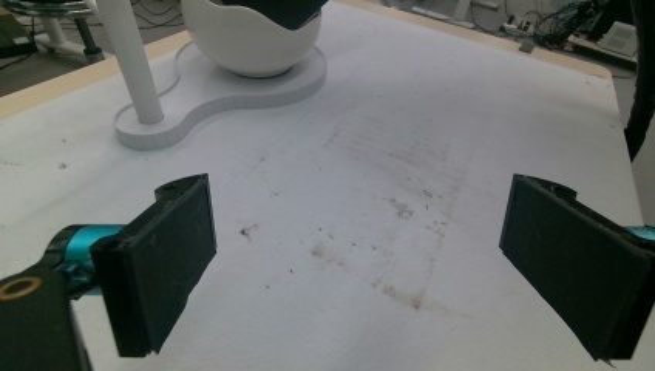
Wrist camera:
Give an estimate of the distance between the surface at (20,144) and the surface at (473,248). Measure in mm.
About 358 millimetres.
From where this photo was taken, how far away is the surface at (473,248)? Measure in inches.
About 9.3 inches.
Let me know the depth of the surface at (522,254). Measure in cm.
About 9.2 centimetres.
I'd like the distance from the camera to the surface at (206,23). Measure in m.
About 0.291 metres.
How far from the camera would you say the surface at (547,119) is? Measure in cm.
About 37.6 centimetres.
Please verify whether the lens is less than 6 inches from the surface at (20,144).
Nope.
